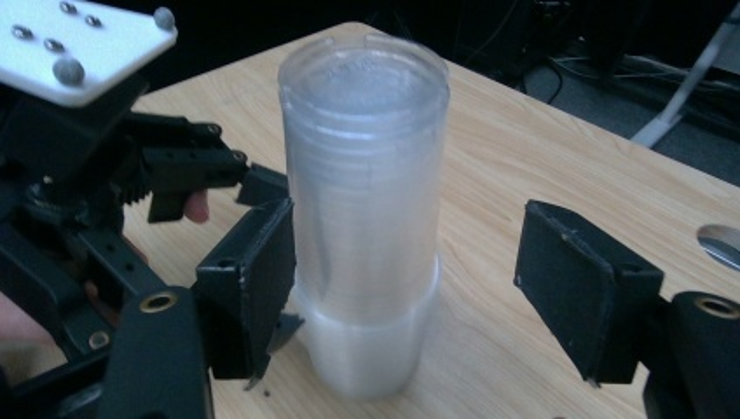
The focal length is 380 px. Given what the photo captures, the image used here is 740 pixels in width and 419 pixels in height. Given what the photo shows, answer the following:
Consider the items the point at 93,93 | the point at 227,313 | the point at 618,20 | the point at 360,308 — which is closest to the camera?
the point at 227,313

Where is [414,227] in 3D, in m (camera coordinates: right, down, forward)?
(0.016, 0.006, 0.131)

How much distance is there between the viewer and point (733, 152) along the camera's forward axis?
133.4 cm

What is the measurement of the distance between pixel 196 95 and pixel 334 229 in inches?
16.16

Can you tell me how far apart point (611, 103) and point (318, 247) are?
1794 mm

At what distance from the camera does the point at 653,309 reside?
6.9 cm

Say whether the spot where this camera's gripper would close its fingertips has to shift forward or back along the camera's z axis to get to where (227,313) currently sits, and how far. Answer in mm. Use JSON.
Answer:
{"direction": "back", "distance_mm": 42}

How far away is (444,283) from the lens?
27.9 centimetres

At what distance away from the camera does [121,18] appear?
0.422 feet

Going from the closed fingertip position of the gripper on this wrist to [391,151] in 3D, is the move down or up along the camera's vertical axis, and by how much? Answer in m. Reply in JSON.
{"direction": "up", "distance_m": 0.023}

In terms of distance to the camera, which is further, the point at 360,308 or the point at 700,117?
the point at 700,117

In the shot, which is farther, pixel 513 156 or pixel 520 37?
pixel 520 37

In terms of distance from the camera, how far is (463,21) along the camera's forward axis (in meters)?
1.412

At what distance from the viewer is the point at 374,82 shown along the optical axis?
0.117 meters

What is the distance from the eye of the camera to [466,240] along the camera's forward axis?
30.7cm

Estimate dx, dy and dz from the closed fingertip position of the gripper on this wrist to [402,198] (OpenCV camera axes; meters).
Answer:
(0.001, -0.010, 0.005)

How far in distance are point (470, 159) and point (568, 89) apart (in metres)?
1.532

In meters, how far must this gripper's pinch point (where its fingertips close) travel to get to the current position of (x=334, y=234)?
0.025

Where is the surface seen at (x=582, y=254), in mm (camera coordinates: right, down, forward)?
(43, 9, 76)

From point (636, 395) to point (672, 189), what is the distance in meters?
0.214

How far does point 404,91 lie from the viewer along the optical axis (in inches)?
4.46

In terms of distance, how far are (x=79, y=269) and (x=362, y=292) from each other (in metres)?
0.101

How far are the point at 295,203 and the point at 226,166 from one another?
0.075 meters

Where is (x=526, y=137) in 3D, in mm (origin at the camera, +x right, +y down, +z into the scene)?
(166, -76, 401)

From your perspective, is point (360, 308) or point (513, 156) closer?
point (360, 308)

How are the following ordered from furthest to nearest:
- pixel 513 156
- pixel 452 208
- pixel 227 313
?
pixel 513 156 > pixel 452 208 > pixel 227 313

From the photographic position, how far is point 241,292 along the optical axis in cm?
6.9
